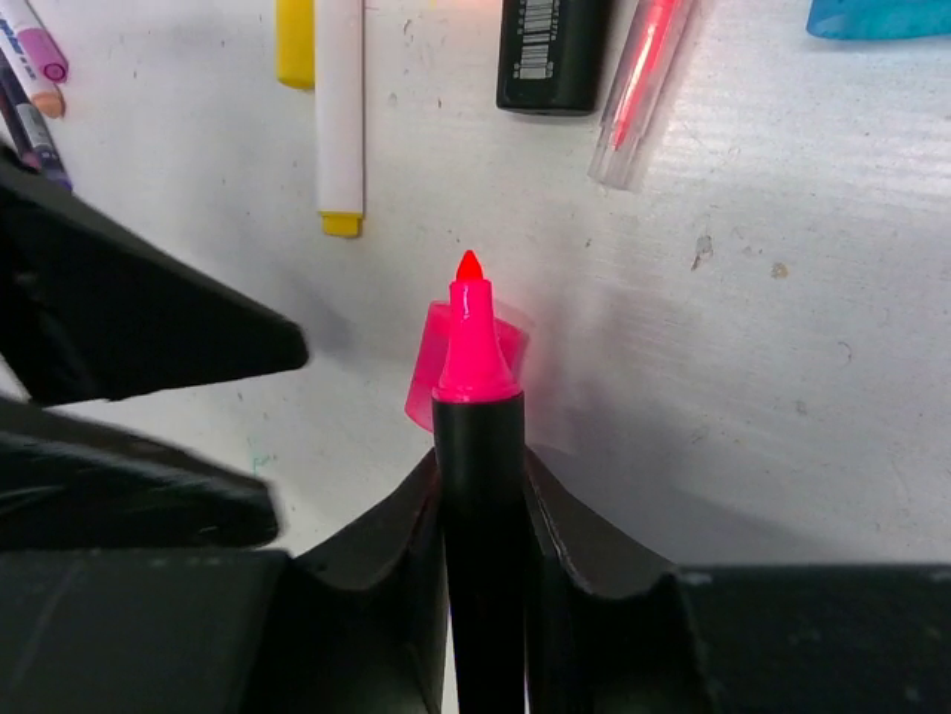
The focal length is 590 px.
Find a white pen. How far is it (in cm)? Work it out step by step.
Pixel: (338, 29)
Endpoints: (317, 118), (363, 118)
Span in pixels = 363 - 317 = 46 px
Real span ≈ 1.4 cm
Depth = focal length × real span / span in pixels = 590 × 1.4 / 46 = 18.0 cm
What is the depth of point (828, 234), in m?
0.104
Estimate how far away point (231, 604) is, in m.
0.034
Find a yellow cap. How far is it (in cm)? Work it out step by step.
Pixel: (338, 223)
Endpoints: (323, 225), (360, 225)
Span in pixels = 360 - 323 = 37 px
Real span ≈ 1.1 cm
Depth = focal length × real span / span in pixels = 590 × 1.1 / 37 = 17.5 cm
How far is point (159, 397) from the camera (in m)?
0.275
